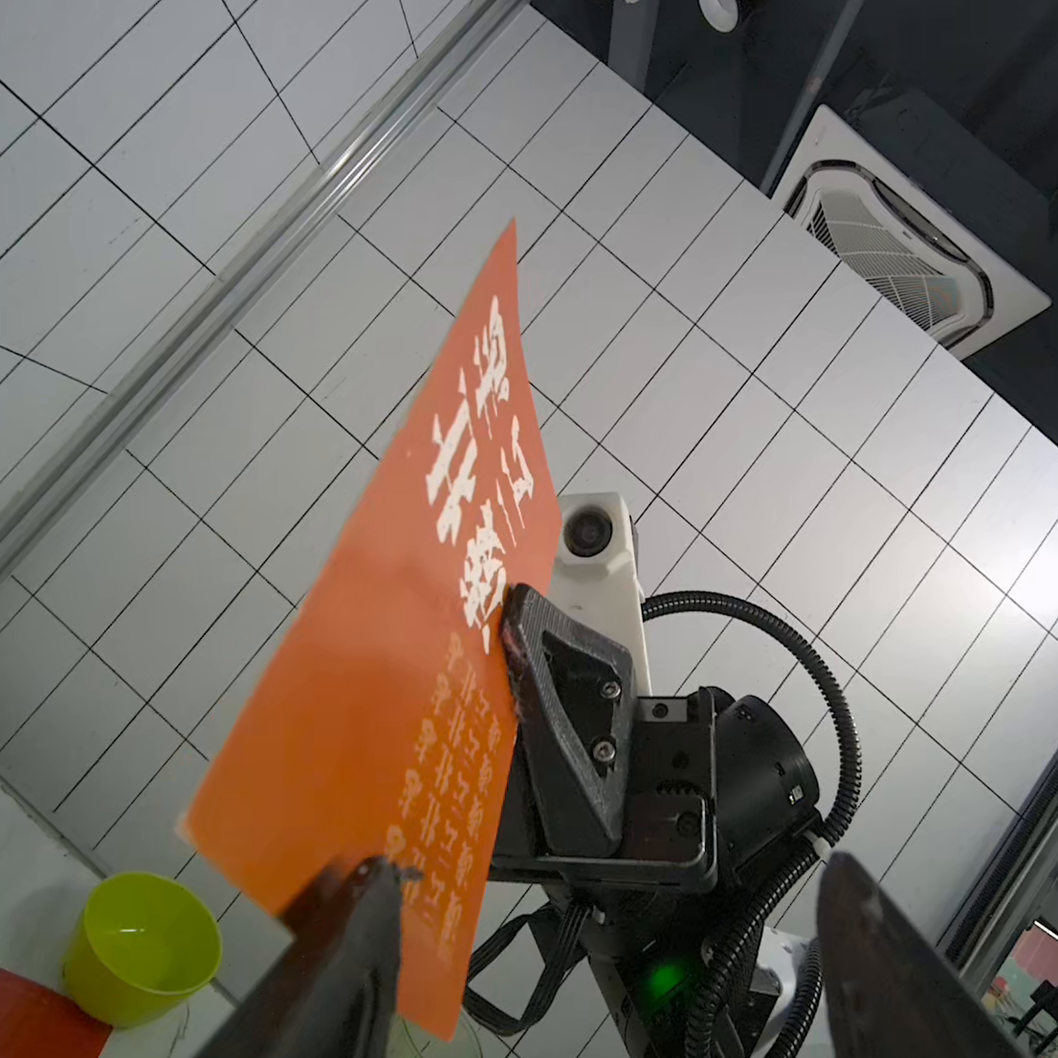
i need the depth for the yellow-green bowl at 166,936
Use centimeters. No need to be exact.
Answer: 55 cm, roughly.
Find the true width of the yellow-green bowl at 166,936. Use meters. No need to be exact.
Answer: Roughly 0.11 m.
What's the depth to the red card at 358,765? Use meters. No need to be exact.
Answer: That's 0.10 m.
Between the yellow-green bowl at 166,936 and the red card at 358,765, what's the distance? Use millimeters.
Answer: The distance is about 634 mm.
